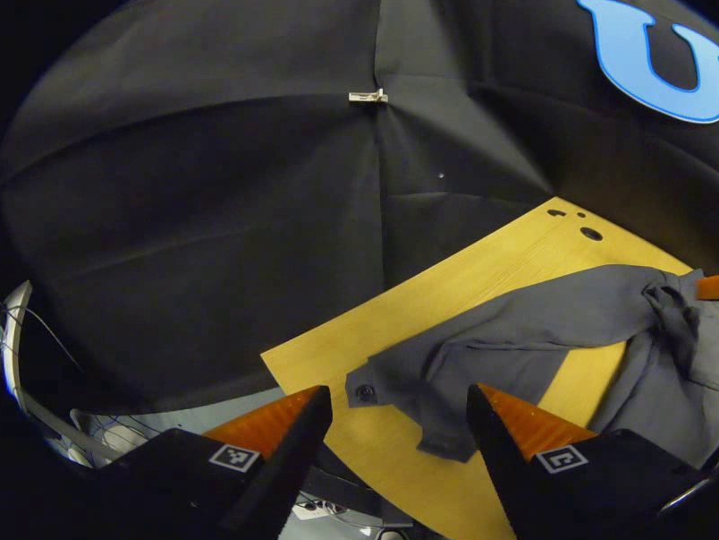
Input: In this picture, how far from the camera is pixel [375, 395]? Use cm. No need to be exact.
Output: Depth: 23 centimetres.
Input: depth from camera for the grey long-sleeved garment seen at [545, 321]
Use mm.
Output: Looks like 277 millimetres.
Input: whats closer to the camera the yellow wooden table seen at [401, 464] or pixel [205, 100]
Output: The yellow wooden table seen at [401, 464], I think.
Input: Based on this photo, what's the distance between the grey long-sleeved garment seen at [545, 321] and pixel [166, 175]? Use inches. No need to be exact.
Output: That's roughly 26 inches.
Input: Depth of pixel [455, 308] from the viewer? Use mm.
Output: 316 millimetres, roughly.
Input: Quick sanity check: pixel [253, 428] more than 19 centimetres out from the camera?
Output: No
